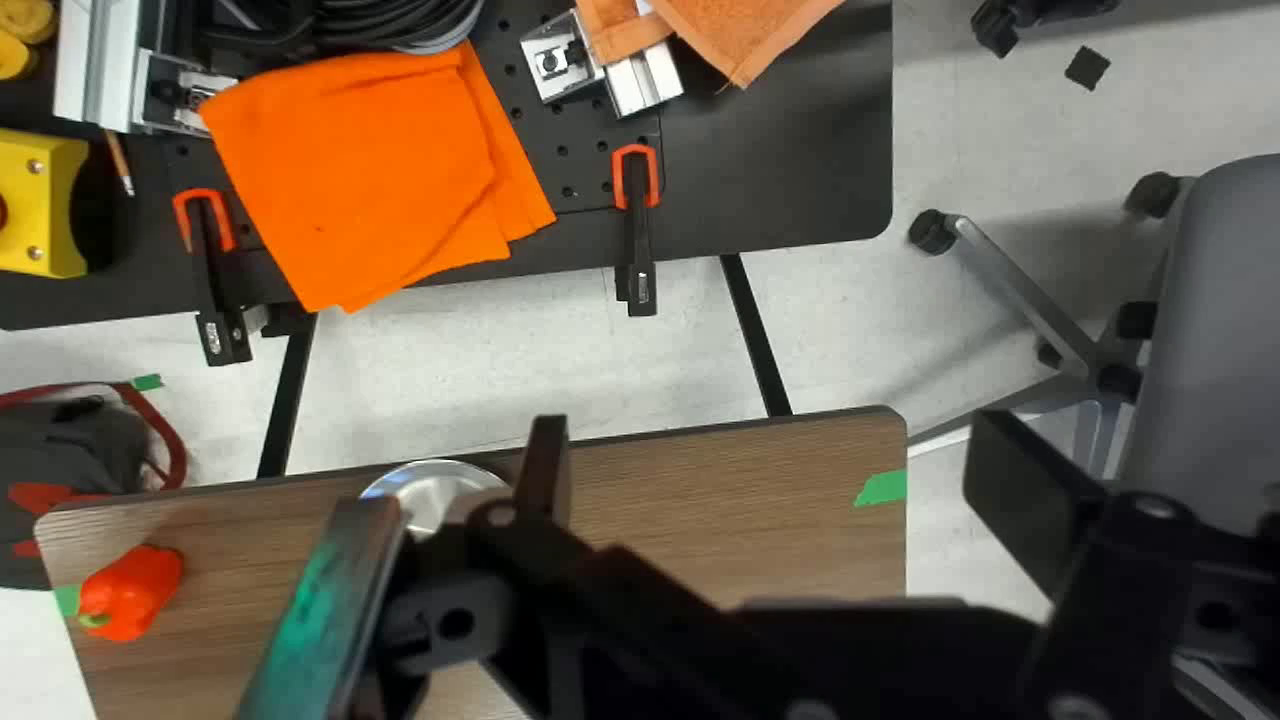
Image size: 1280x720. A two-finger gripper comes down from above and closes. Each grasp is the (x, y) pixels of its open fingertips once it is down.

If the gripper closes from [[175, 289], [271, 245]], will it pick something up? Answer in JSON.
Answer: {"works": true}

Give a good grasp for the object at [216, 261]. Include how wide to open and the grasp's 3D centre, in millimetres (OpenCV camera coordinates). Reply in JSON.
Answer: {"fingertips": [[174, 296], [275, 277]], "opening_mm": 64, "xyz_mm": [-262, -47, 463]}

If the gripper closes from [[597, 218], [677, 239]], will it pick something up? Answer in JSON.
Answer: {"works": true}

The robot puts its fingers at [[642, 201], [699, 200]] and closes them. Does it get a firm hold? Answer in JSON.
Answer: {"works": false, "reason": "finger_hits_object"}

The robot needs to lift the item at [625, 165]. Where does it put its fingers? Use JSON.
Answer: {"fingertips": [[606, 228], [663, 225]]}

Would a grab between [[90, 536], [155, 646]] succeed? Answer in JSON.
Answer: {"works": true}

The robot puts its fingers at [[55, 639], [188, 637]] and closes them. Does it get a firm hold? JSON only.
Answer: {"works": false, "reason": "misses"}

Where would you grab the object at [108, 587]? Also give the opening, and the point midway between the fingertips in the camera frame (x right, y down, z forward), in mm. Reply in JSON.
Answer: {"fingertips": [[84, 558], [176, 620]], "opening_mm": 70, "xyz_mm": [-339, 152, 490]}

